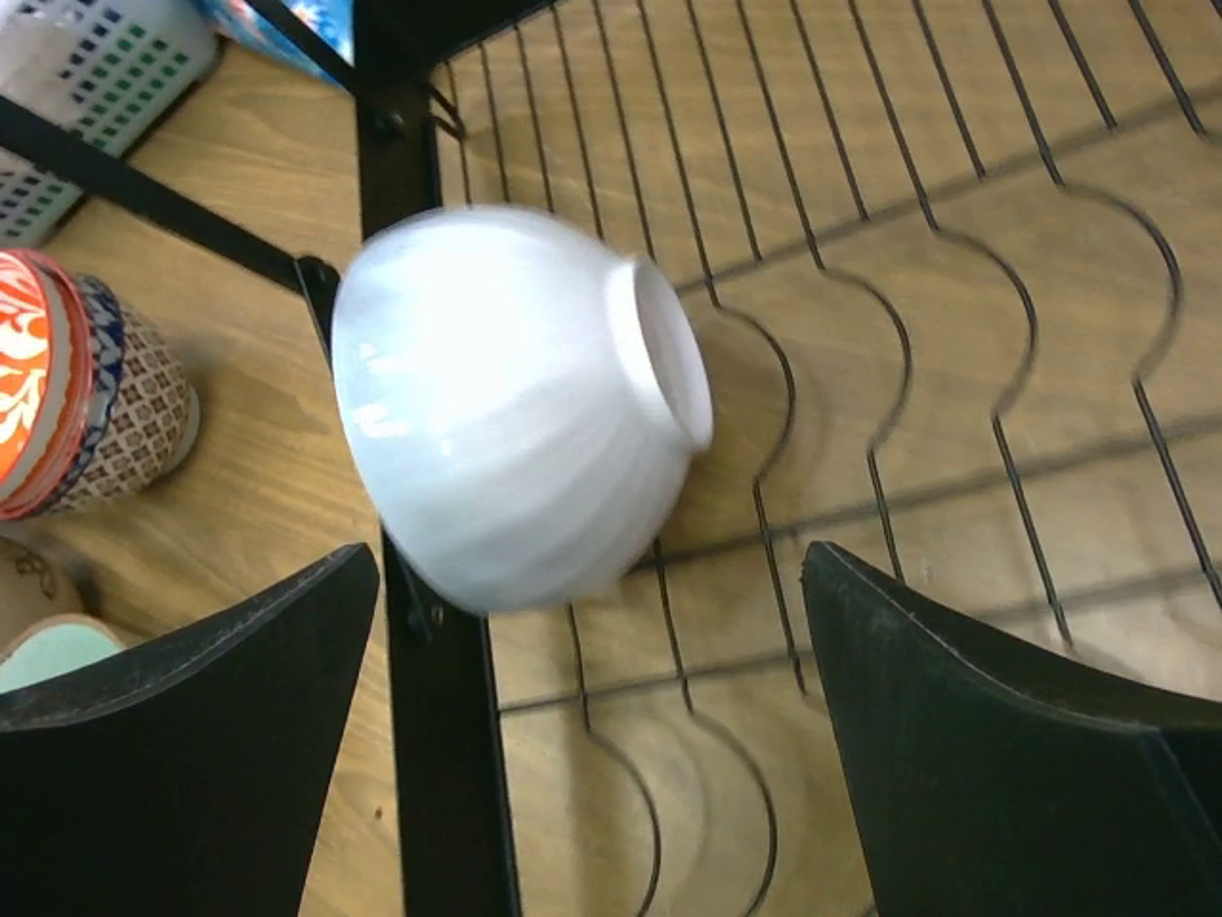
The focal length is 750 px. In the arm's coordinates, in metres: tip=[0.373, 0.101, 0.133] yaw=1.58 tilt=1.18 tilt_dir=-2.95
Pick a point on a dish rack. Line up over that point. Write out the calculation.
Dish rack: pixel (927, 218)
Spot straight below the gripper: (736, 606)
Offset right in the image ~ 0.074 m
Offset up in the image ~ 0.125 m
Image right, in the arm's axes = (cos(yaw), sin(yaw)) = (cos(1.58), sin(1.58)) = (-0.009, 1.000)
Image up, in the arm's axes = (-sin(yaw), cos(yaw)) = (-1.000, -0.009)
Move = offset right * image right + offset up * image up = 0.074 * (-0.009, 1.000) + 0.125 * (-1.000, -0.009) = (-0.126, 0.073) m
Goal = tip + move = (0.373, 0.101) + (-0.126, 0.073) = (0.247, 0.174) m
Length of the move = sqrt((-0.126)**2 + 0.073**2) = 0.146 m
Lined up before moving (within 0.02 m)? 0.146 >= 0.02, so no
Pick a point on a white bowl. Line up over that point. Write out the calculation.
White bowl: pixel (520, 367)
Spot straight below the gripper: (736, 606)
Offset right in the image ~ -0.017 m
Offset up in the image ~ 0.044 m
Image right, in the arm's axes = (cos(yaw), sin(yaw)) = (cos(1.58), sin(1.58)) = (-0.009, 1.000)
Image up, in the arm's axes = (-sin(yaw), cos(yaw)) = (-1.000, -0.009)
Move = offset right * image right + offset up * image up = -0.017 * (-0.009, 1.000) + 0.044 * (-1.000, -0.009) = (-0.044, -0.017) m
Goal = tip + move = (0.373, 0.101) + (-0.044, -0.017) = (0.329, 0.084) m
Length of the move = sqrt((-0.044)**2 + (-0.017)**2) = 0.047 m
Lined up before moving (within 0.02 m)? 0.047 >= 0.02, so no
